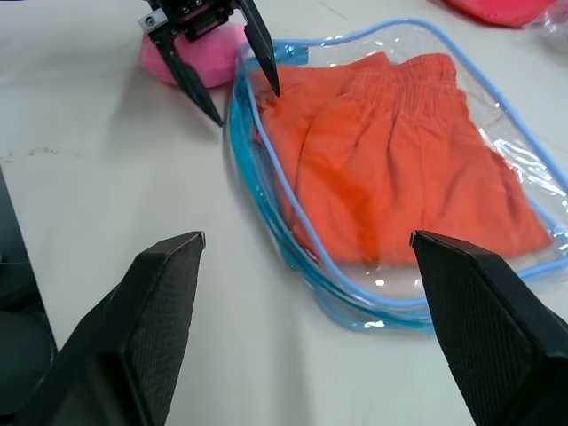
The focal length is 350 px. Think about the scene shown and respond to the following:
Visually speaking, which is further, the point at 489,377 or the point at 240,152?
the point at 240,152

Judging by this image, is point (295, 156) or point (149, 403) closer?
point (149, 403)

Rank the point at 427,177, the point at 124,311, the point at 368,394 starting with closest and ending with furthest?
1. the point at 124,311
2. the point at 368,394
3. the point at 427,177

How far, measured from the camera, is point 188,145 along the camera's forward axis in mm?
261

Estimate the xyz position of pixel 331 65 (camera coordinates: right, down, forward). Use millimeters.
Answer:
(49, -141, 335)

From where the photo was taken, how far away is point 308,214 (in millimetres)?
210

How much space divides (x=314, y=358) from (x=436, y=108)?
8.27 inches

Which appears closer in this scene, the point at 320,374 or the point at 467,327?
the point at 467,327

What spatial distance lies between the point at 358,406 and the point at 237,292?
3.25 inches

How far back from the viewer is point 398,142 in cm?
24.9

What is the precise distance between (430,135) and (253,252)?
0.516 feet

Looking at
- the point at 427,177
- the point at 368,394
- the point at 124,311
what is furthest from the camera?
the point at 427,177

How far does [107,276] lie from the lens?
0.20 meters

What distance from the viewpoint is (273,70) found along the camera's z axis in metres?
0.25

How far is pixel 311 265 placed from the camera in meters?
0.20

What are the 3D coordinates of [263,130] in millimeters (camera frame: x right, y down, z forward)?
(-12, -58, 249)

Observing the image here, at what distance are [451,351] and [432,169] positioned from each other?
182 millimetres

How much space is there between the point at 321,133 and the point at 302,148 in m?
0.02

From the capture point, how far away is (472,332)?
7.1 cm

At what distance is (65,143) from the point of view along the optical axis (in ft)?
0.85

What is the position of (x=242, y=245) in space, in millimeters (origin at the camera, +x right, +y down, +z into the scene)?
(-22, 20, 211)

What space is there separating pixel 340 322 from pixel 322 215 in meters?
0.06

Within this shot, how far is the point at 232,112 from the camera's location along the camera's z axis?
0.862 ft
